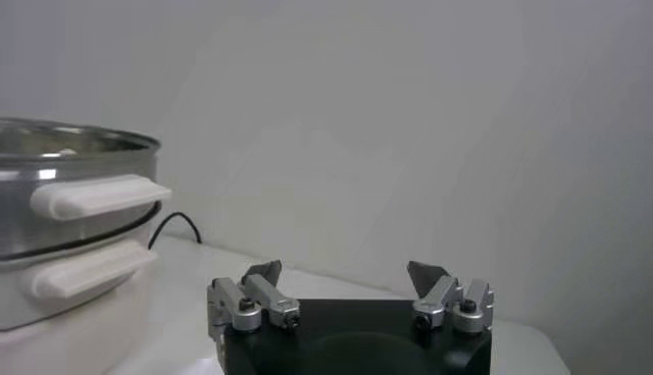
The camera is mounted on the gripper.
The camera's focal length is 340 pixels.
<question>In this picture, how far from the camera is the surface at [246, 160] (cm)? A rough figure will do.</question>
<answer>61</answer>
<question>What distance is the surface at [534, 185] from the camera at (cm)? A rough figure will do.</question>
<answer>49</answer>
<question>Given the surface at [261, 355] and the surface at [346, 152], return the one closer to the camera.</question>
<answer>surface at [261, 355]</answer>
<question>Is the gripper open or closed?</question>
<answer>It's open.</answer>
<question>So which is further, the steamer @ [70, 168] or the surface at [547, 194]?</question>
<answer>surface at [547, 194]</answer>
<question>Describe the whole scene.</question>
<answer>A black gripper with silver metal fingers is at the bottom of the view, in front of a white table with a rounded corner. On the left is a round, shiny container with white handles on a white lower part, and a black cord shows behind it. A plain, pale wall fills the background.</answer>
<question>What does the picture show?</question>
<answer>A robot gripper reaches over a white tabletop, with a round, two-handled appliance resembling a steamer or pot at the left.</answer>
